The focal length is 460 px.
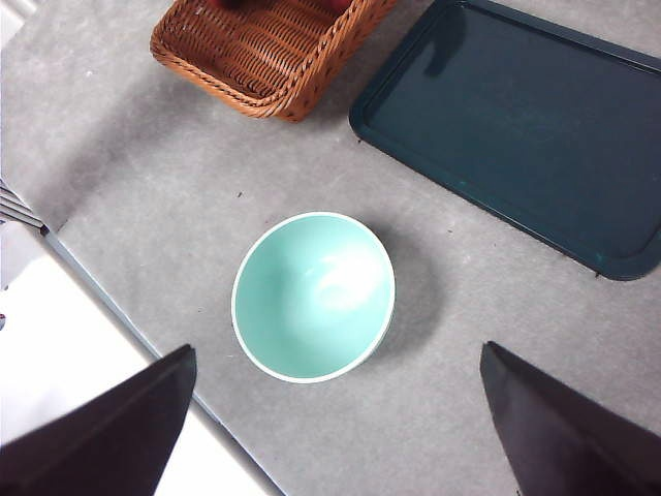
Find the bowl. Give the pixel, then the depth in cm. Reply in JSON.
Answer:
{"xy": [312, 296], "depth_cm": 37.4}

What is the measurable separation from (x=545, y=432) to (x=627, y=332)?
25.4cm

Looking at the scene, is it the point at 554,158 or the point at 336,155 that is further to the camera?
the point at 336,155

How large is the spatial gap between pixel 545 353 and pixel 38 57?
0.692 metres

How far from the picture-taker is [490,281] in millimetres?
337

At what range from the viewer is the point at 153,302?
425mm

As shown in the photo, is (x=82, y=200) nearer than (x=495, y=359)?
No

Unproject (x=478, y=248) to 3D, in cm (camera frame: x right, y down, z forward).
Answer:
(10.4, 0.1, 34.7)

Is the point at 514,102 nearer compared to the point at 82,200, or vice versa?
the point at 514,102

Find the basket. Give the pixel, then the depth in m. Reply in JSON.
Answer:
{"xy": [264, 51], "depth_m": 0.473}

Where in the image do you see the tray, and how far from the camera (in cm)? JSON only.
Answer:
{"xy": [517, 124], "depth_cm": 36.5}

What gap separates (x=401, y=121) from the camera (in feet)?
1.317

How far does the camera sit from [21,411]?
0.430 metres

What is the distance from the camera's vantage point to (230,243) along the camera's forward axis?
0.421 metres

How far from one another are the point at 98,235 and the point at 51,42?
32.5 centimetres

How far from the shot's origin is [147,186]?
18.73 inches

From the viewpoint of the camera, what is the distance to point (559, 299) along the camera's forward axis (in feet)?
1.044

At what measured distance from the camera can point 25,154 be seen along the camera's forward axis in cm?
55.5

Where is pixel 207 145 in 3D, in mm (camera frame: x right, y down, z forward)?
(-132, -102, 469)

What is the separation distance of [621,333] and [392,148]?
215mm
